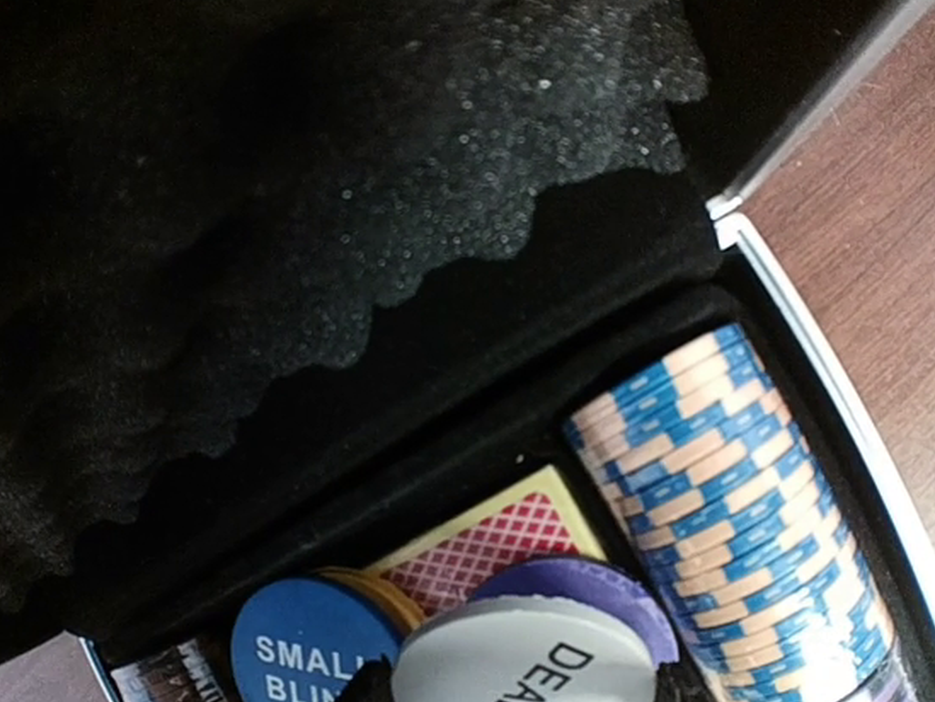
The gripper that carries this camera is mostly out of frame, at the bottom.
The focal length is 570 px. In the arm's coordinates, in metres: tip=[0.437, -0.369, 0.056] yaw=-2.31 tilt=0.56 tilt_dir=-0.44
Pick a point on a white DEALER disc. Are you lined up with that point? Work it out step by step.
White DEALER disc: pixel (511, 678)
Going straight down, the gripper lands at: (523, 694)
Error right in the picture ≈ -0.001 m
Error up in the picture ≈ 0.004 m
Picture right, in the arm's axes = (cos(yaw), sin(yaw)) = (cos(-2.31), sin(-2.31)) = (-0.674, -0.739)
Picture up, in the arm's axes = (-sin(yaw), cos(yaw)) = (0.739, -0.674)
Move = error right × picture right + error up × picture up = -0.001 × (-0.674, -0.739) + 0.004 × (0.739, -0.674) = (0.004, -0.002) m
Target = tip + move = (0.437, -0.369) + (0.004, -0.002) = (0.441, -0.371) m
Length of the move = √(0.004² + (-0.002)²) = 0.004 m
Lined up (within 0.02 m)? 0.004 < 0.02, so yes
